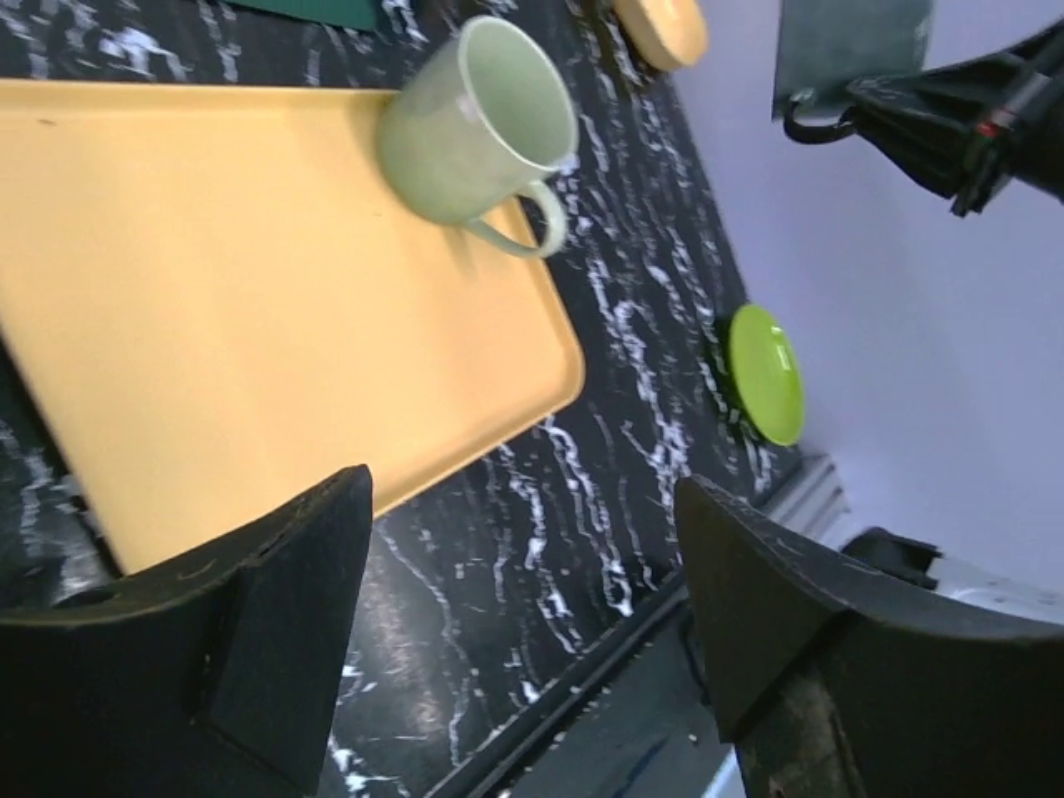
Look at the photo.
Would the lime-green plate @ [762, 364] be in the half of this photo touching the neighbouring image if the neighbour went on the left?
No
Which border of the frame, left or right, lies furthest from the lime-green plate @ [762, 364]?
Left
